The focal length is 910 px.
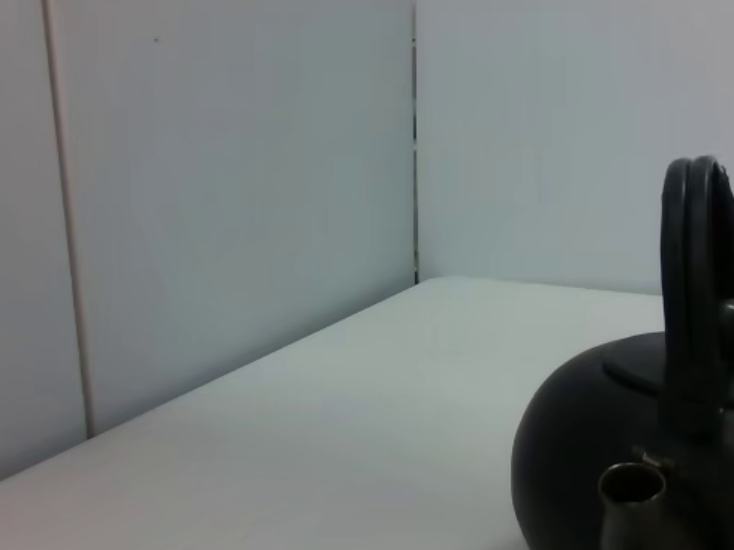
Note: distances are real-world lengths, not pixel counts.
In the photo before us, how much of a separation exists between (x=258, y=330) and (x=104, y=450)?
172 mm

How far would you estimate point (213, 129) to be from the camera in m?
0.563

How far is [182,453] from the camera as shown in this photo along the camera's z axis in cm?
47.0

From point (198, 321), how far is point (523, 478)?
0.994 feet

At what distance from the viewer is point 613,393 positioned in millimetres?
300

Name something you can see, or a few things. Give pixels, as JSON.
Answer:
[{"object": "teapot", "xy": [592, 486]}]

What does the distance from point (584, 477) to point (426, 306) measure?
454 millimetres

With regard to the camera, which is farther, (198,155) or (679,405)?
(198,155)

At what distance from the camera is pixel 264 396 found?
55.0 cm

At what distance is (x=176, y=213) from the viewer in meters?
0.541

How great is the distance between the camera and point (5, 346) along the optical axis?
1.452 ft

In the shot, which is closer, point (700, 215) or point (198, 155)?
point (700, 215)

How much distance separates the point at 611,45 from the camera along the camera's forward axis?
2.358 ft

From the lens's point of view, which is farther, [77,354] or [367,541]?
[77,354]

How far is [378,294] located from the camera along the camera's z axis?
2.552ft

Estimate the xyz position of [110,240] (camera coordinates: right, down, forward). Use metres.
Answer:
(-0.141, -0.019, 0.496)

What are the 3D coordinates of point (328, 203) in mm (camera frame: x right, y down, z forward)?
(-29, -55, 691)

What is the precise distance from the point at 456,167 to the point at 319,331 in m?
0.216
